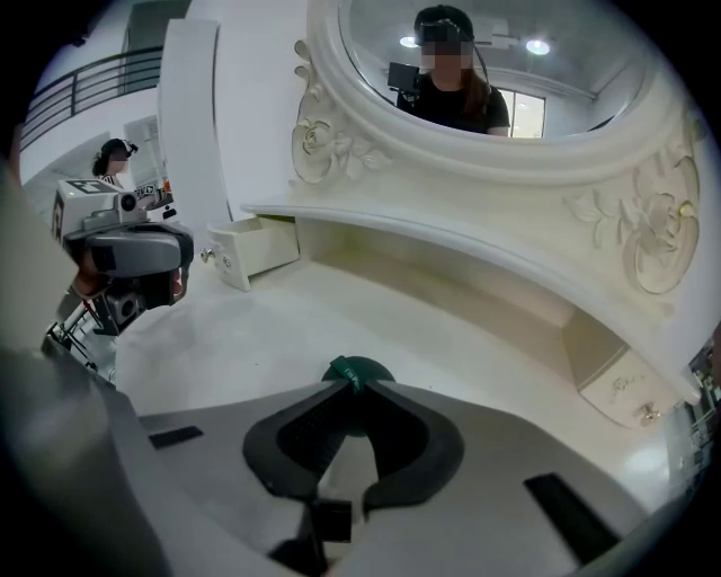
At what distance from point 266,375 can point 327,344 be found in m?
0.056

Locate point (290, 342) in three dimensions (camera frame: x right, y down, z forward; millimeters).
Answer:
(-63, 43, 144)

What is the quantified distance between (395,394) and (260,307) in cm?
16.9

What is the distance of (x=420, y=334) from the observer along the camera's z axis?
6.10 inches

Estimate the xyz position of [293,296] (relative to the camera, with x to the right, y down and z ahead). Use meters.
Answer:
(-0.080, 0.003, 0.195)

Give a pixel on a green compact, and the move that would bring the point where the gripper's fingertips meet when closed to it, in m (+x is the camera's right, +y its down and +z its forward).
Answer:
(356, 369), offset (0.004, -0.001, 0.007)

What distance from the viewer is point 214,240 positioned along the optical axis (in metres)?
0.182

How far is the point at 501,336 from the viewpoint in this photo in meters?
0.149

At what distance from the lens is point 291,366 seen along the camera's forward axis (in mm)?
124

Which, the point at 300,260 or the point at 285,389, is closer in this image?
the point at 285,389

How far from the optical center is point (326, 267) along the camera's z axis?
0.251 meters

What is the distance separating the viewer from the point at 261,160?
408 mm

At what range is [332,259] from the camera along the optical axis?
0.890ft

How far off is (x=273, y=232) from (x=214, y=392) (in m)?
0.201

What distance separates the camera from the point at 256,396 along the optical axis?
0.102 m

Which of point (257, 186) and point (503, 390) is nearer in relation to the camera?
point (503, 390)

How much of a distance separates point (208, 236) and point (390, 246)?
11.02 inches

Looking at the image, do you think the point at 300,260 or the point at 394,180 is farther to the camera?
the point at 300,260
